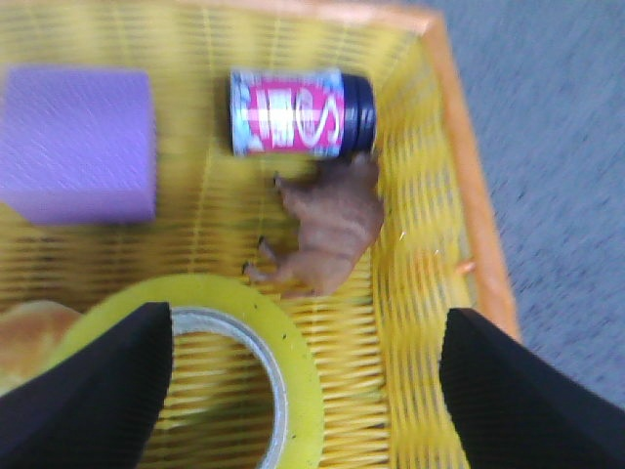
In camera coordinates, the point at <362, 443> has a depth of 242 mm.
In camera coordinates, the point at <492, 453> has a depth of 83 mm.
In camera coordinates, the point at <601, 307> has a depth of 291 mm.
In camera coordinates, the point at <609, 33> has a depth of 376 mm.
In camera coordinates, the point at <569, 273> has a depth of 296 mm.
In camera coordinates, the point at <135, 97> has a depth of 223 mm.
